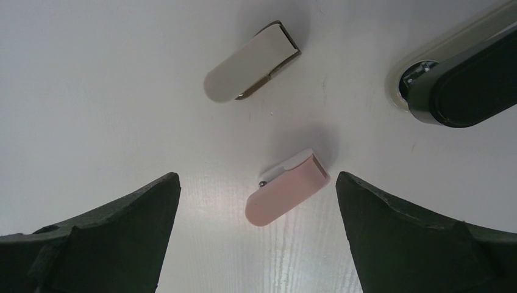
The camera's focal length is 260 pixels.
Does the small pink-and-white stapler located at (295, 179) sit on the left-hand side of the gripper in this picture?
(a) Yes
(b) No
(b)
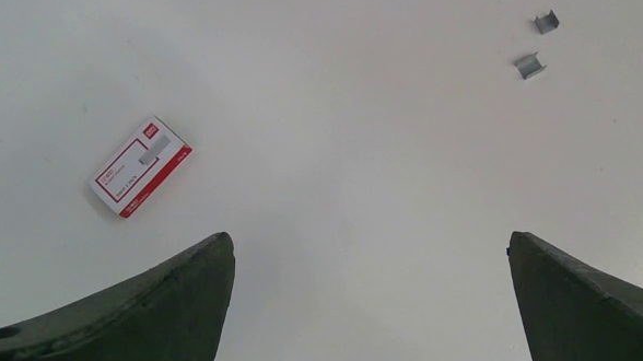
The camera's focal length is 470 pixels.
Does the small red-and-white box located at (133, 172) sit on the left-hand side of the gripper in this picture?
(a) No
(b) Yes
(b)
